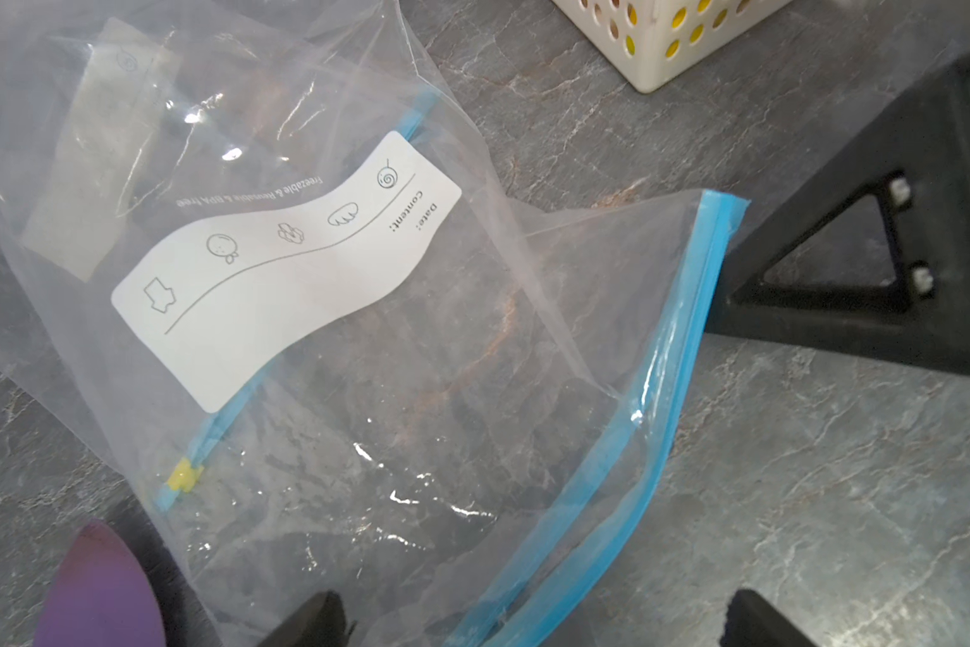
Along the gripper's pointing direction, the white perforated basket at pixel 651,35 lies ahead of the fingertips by 19.3 cm.
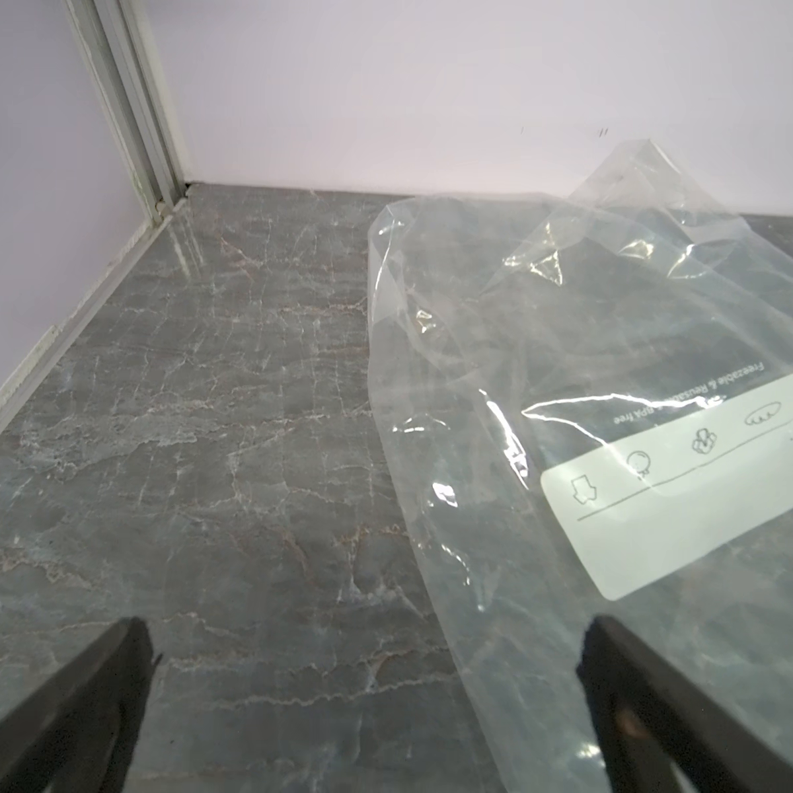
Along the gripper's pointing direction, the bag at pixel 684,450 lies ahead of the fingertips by 12.3 cm.
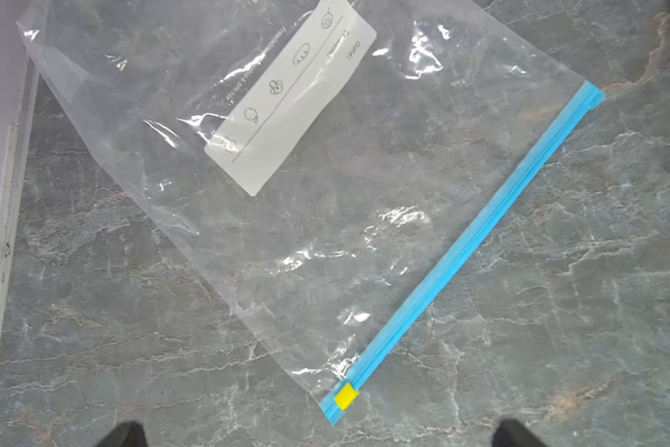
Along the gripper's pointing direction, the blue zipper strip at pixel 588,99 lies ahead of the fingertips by 19.8 cm.
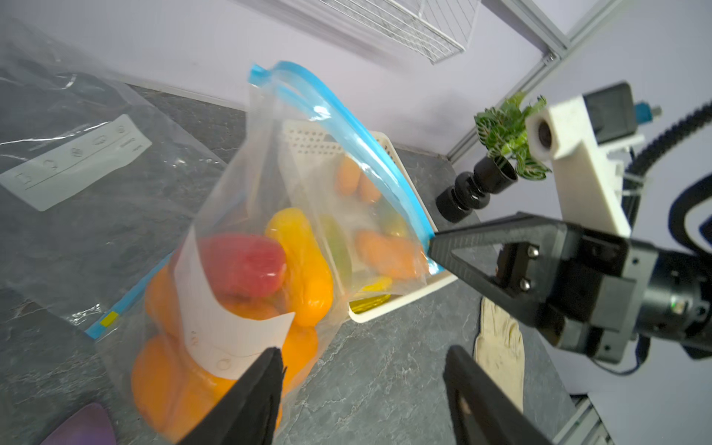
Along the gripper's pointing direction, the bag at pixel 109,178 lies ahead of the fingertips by 26.0 cm.
